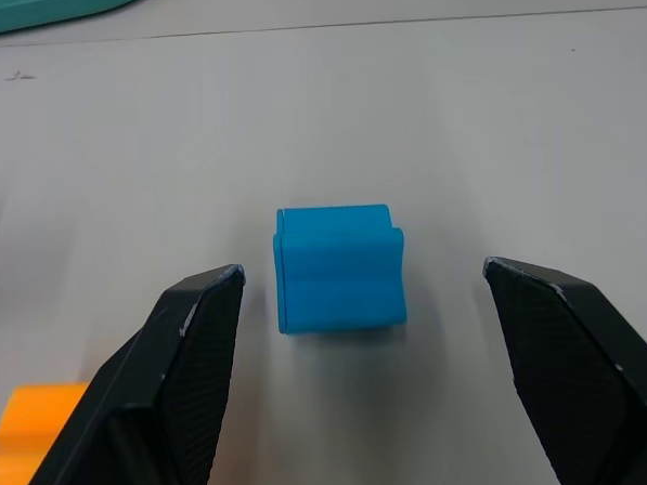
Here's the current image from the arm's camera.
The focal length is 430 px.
camera depth of the point at (531, 327): 0.080 m.
Distance (the point at (369, 299), the point at (369, 284)): 0.004 m.
distance from camera to the point at (424, 357): 0.116 m.
est. distance the point at (279, 420) to the point at (531, 327): 0.066 m.
the point at (279, 420) depth from viewpoint: 0.108 m.
depth at the point at (369, 299): 0.108 m.
